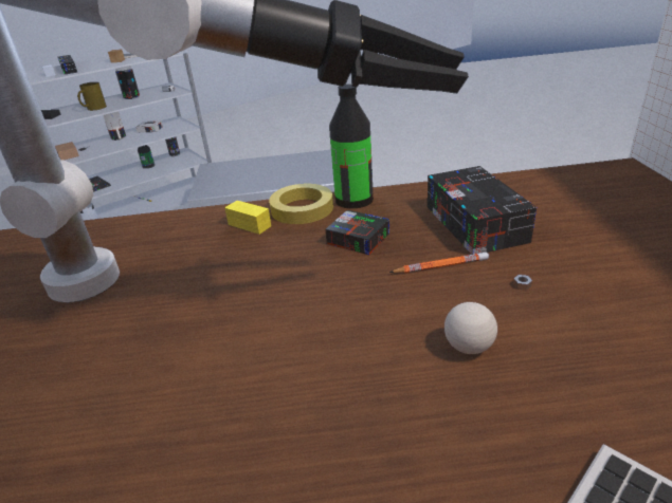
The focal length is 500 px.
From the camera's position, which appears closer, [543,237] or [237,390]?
[237,390]

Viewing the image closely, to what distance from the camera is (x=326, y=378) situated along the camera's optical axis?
54.4cm

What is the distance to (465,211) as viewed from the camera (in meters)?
0.72

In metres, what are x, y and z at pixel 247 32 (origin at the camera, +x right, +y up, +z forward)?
(-0.075, 0.184, 0.420)

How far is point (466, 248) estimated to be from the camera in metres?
0.74

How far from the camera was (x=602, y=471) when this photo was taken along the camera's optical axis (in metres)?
0.41

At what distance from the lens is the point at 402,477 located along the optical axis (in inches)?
17.30

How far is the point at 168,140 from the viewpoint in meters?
2.40

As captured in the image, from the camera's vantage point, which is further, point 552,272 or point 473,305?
point 552,272

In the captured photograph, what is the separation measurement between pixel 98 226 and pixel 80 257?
217mm

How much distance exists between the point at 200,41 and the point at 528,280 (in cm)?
47.9

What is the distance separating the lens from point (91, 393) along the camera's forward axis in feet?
1.81

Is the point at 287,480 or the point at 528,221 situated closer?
the point at 287,480

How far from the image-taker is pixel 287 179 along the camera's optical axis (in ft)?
6.61

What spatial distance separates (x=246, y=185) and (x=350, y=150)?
48.80 inches

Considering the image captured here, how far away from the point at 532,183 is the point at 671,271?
0.994ft

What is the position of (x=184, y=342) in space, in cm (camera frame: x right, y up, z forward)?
(-18.5, -11.2, 61.2)
